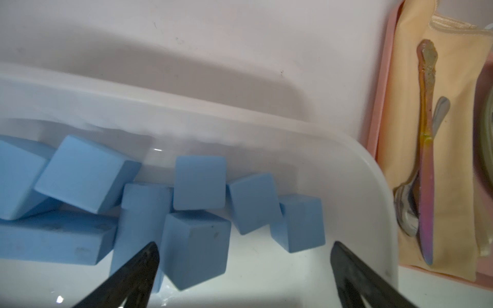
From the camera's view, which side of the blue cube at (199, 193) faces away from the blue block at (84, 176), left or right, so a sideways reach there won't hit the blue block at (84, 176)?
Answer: right
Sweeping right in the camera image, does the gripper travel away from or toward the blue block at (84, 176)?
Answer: away from
